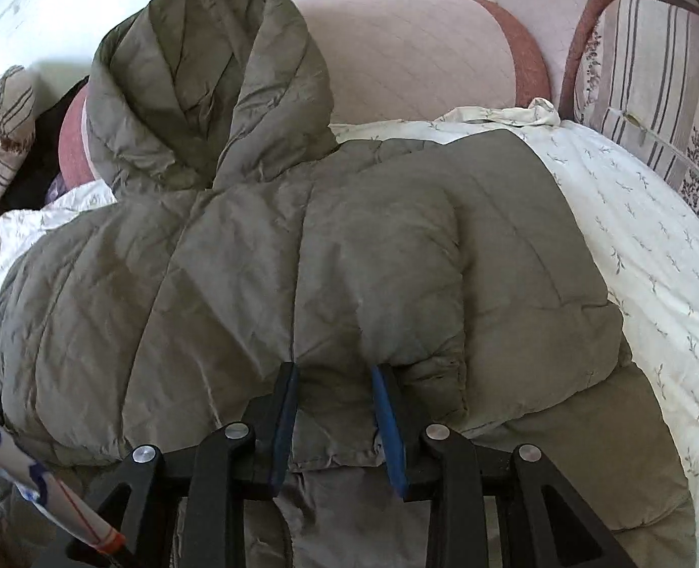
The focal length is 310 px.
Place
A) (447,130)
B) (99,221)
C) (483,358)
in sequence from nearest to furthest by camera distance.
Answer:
(483,358)
(99,221)
(447,130)

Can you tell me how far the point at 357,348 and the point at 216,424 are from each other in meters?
0.063

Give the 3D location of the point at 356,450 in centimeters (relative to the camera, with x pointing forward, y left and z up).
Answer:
(10.3, -0.3, -6.1)

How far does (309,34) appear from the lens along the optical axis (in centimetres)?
23.9

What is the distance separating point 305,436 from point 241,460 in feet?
0.142

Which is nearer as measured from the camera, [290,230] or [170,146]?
[290,230]

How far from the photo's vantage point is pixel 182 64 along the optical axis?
236mm

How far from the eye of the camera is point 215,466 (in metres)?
0.059

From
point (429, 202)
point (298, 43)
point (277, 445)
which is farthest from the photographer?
point (298, 43)

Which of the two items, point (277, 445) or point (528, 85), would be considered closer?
point (277, 445)

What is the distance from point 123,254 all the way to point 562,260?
0.242m

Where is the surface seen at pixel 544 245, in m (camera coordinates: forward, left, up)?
(0.139, -0.102, 0.021)

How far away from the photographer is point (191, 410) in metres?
0.104

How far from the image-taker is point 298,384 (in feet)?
0.378

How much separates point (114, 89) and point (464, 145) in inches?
13.13

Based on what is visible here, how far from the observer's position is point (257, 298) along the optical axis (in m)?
0.131

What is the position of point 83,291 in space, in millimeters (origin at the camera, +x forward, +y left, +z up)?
(124, 145, -3)

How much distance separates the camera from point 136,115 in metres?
0.232

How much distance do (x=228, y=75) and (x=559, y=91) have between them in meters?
0.509

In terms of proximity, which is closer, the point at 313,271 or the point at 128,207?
the point at 313,271

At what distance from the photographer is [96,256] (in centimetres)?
13.9

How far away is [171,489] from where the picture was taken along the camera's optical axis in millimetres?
57

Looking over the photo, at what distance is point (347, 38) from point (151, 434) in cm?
42.6
